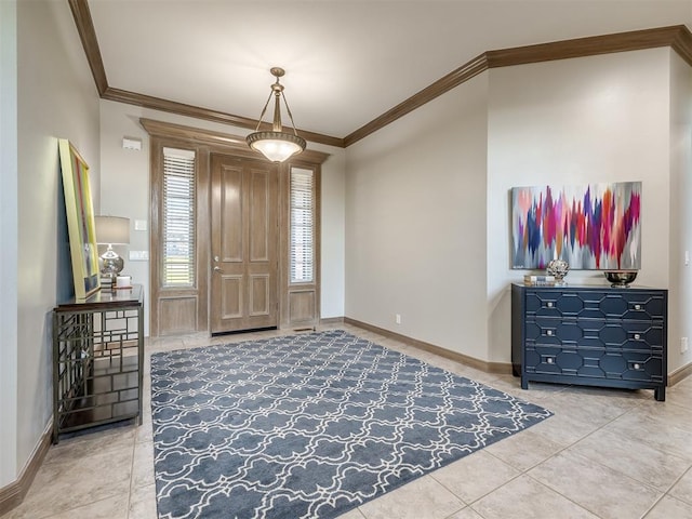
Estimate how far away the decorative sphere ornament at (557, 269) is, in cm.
304.9
